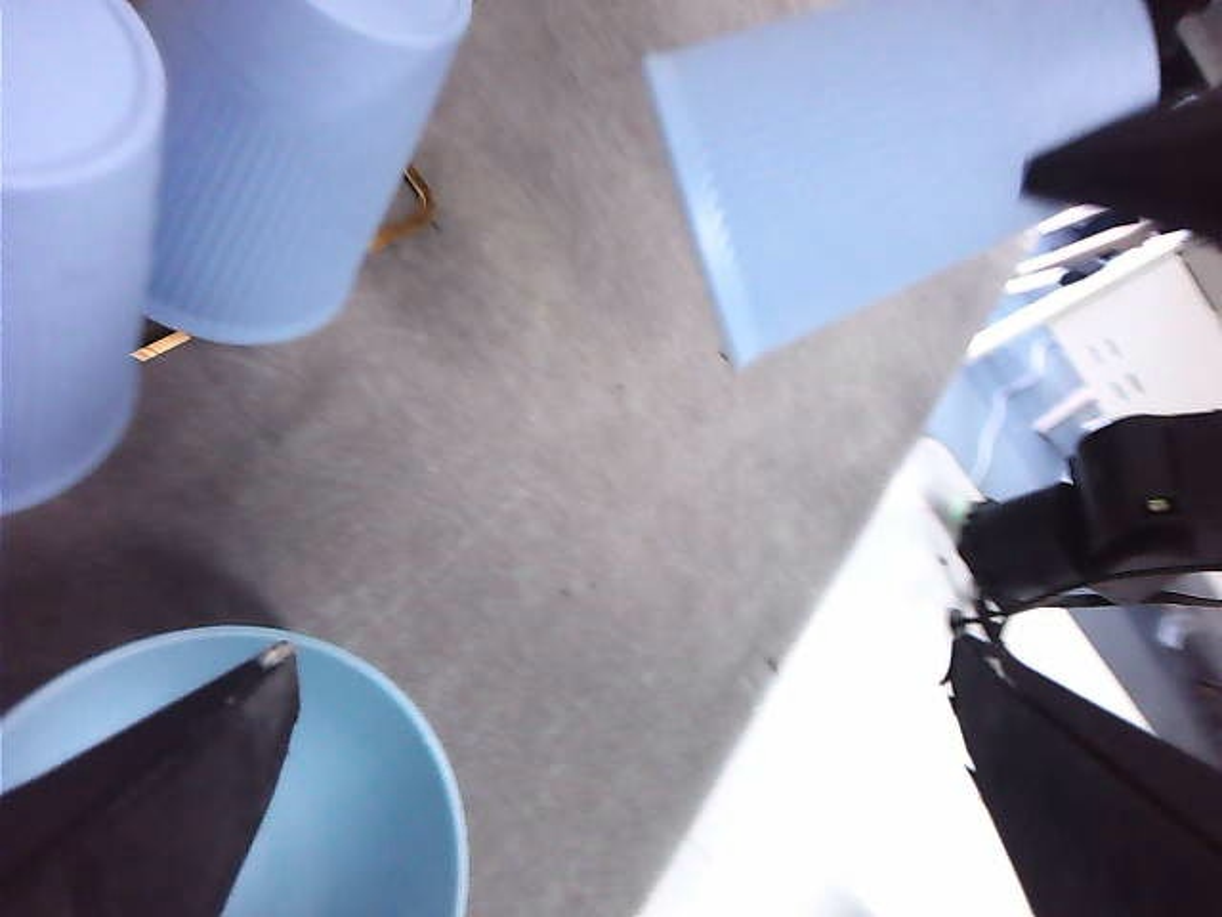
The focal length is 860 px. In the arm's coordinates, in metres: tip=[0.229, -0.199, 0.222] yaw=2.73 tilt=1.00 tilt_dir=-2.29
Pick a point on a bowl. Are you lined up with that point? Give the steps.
Bowl: pixel (361, 803)
Spot straight below the gripper: (382, 855)
Error right in the picture: about -0.008 m
Error up in the picture: about 0.015 m
Picture right, in the arm's axes = (cos(yaw), sin(yaw)) = (cos(2.73), sin(2.73)) = (-0.916, 0.400)
Picture up, in the arm's axes = (-sin(yaw), cos(yaw)) = (-0.400, -0.916)
Move = error right * picture right + error up * picture up = -0.008 * (-0.916, 0.400) + 0.015 * (-0.400, -0.916) = (0.001, -0.017) m
Target = tip + move = (0.229, -0.199) + (0.001, -0.017) = (0.230, -0.216) m
Length of the move = sqrt(0.001^2 + (-0.017)^2) = 0.017 m
Lined up (within 0.02 m)? 0.017 < 0.02, so yes
